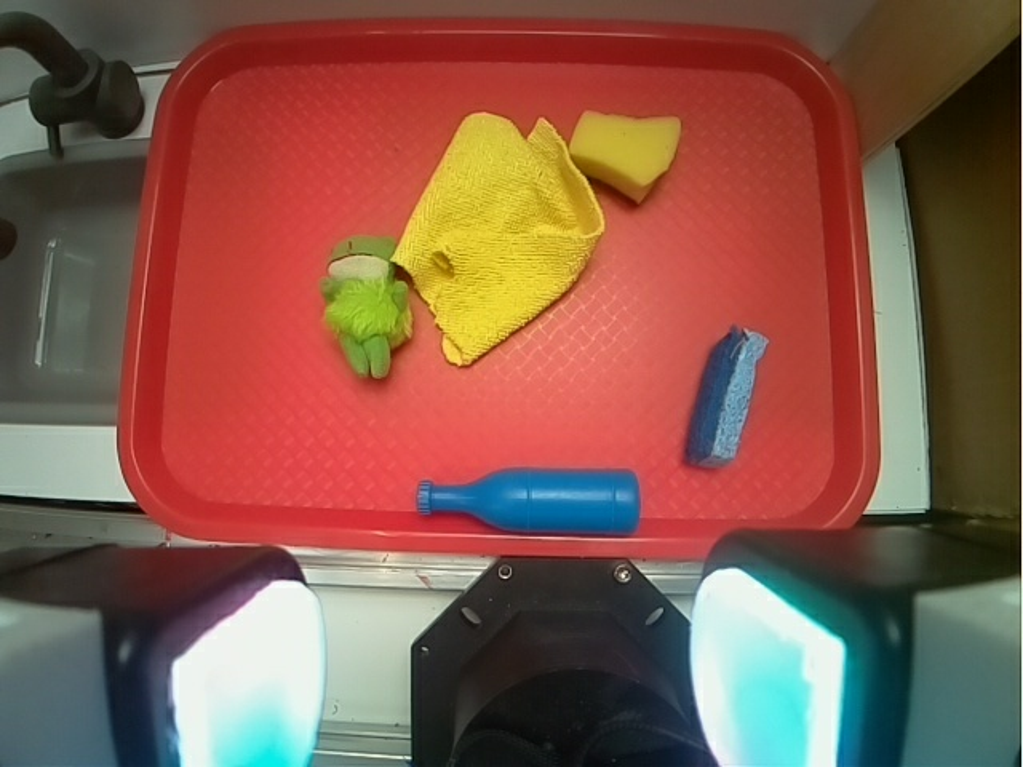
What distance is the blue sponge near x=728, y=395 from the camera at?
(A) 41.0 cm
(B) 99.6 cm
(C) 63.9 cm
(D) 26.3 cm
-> (D) 26.3 cm
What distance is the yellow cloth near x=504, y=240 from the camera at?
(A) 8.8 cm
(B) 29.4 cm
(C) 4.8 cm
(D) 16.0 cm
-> (B) 29.4 cm
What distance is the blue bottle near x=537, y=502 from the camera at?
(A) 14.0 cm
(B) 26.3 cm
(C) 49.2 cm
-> (B) 26.3 cm
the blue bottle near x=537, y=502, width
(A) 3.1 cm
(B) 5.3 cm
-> (A) 3.1 cm
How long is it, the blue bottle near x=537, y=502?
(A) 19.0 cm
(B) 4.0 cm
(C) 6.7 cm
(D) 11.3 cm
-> (D) 11.3 cm
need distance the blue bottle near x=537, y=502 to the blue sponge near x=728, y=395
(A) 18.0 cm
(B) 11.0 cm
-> (B) 11.0 cm
